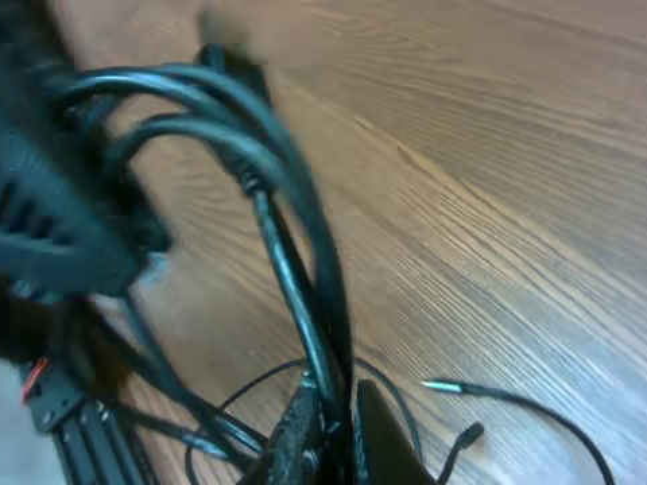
- camera depth of the surface at (287, 80): 56.5cm
- viewer distance to the surface at (144, 43): 76.5cm
- camera range to the surface at (70, 160): 9.7cm
- sensor-to-surface at (592, 182) distance: 34.6cm
- further back: the surface at (454, 181) or the surface at (620, 248): the surface at (454, 181)
